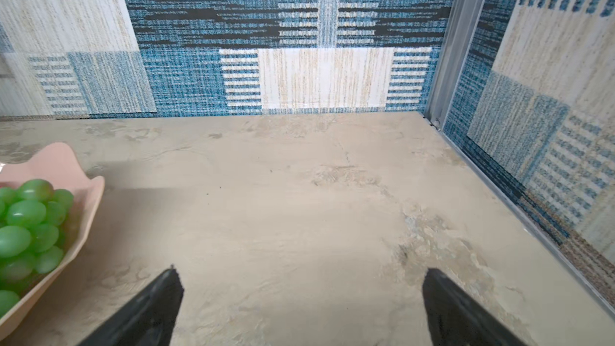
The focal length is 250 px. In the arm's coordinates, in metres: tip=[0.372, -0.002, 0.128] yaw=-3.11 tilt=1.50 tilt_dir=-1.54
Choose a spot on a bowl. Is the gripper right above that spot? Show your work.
Bowl: pixel (53, 164)
Where the gripper would land: below the picture
Offset right in the picture: about -0.250 m
Offset up in the picture: about 0.157 m
Picture right, in the arm's axes = (cos(yaw), sin(yaw)) = (cos(-3.11), sin(-3.11)) = (-1.000, -0.032)
Picture up, in the arm's axes = (-sin(yaw), cos(yaw)) = (0.032, -1.000)
Move = offset right * picture right + offset up * picture up = -0.250 * (-1.000, -0.032) + 0.157 * (0.032, -1.000) = (0.255, -0.149) m
Target = tip + move = (0.372, -0.002) + (0.255, -0.149) = (0.627, -0.151) m
Distance to move = sqrt(0.255^2 + (-0.149)^2) = 0.295 m
Lined up (within 0.02 m)? 0.295 >= 0.02, so no
